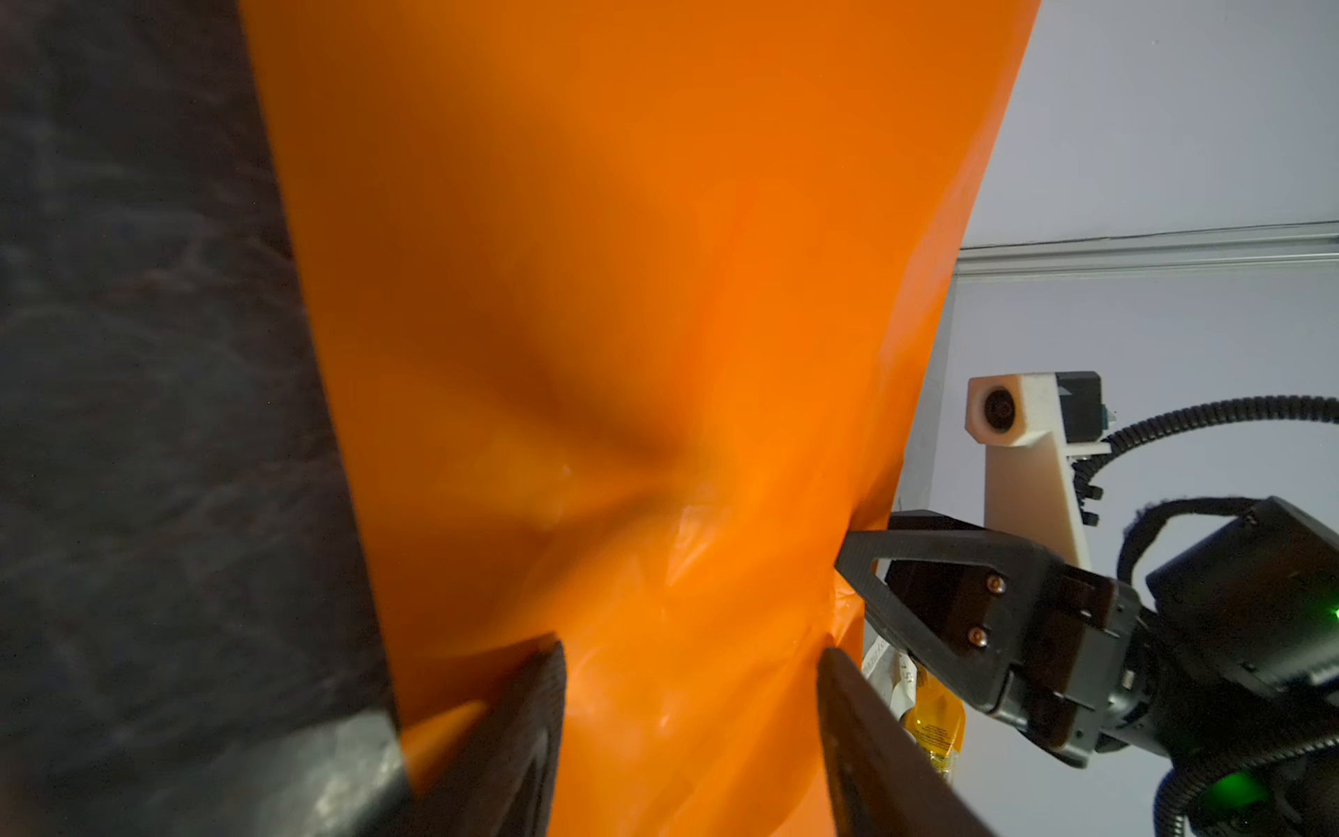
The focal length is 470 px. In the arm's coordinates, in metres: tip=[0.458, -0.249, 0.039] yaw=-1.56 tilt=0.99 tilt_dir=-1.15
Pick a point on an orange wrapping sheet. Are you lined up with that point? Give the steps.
Orange wrapping sheet: pixel (630, 213)
Going straight down, the gripper lands at: (602, 648)
Error right in the picture ≈ -0.016 m (measured parallel to the ground, though from here the point appears right of the landing spot)
Error up in the picture ≈ 0.080 m
Picture right, in the arm's axes = (cos(yaw), sin(yaw)) = (cos(-1.56), sin(-1.56)) = (0.011, -1.000)
Picture up, in the arm's axes = (-sin(yaw), cos(yaw)) = (1.000, 0.011)
Move = error right × picture right + error up × picture up = -0.016 × (0.011, -1.000) + 0.080 × (1.000, 0.011) = (0.080, 0.017) m
New position = tip + move = (0.458, -0.249) + (0.080, 0.017) = (0.538, -0.232) m
Length of the move = √(0.080² + 0.017²) = 0.082 m
Lined up (within 0.02 m)? 0.082 ≥ 0.02, so no
